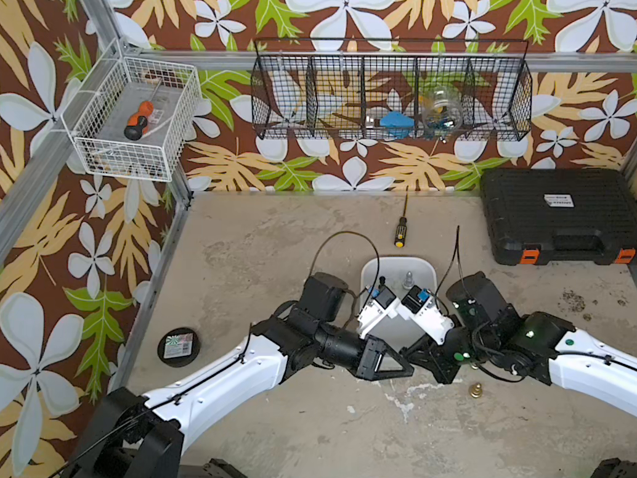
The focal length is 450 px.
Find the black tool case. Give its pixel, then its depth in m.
(545, 216), 1.111 m
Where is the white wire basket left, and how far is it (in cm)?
(124, 77), 92.6 cm
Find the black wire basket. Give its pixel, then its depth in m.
(323, 89), 0.997 m
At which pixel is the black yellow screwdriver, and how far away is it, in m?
(401, 230), 1.125 m
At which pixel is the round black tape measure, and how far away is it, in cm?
(178, 347), 93.0 cm
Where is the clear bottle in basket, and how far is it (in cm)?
(446, 98), 93.5 cm
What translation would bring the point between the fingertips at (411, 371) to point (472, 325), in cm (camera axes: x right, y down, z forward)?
7.8, -9.5, -10.7
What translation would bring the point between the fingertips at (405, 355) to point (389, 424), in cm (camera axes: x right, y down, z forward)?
-2.7, 14.9, 7.6
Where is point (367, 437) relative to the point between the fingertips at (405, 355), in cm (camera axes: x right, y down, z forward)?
-6.7, 17.0, 6.3
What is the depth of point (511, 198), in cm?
112.3
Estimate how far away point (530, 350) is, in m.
0.56
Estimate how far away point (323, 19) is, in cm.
90.0
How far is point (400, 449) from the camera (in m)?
0.83
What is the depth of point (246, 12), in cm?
89.1
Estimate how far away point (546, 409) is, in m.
0.87
